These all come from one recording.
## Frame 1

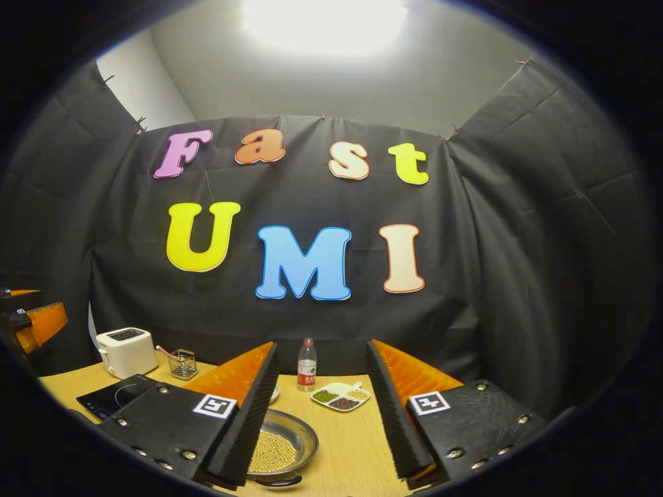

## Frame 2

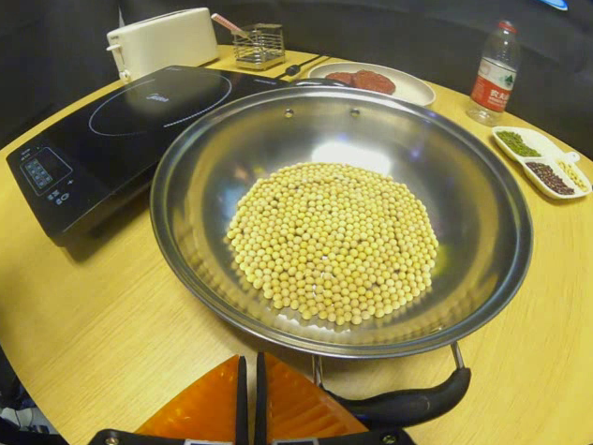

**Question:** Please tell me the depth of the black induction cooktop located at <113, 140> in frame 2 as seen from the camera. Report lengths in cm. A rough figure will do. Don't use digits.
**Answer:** twenty-eight centimetres

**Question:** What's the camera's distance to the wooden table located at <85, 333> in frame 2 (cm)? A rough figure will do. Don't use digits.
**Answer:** eighteen centimetres

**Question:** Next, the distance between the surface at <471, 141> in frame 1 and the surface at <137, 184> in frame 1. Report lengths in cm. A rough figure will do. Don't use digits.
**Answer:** one hundred sixty-eight centimetres

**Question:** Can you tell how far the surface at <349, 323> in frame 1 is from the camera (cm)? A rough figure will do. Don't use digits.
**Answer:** seventy-eight centimetres

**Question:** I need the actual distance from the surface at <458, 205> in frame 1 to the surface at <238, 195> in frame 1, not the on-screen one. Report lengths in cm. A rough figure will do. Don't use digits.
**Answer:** ninety-six centimetres

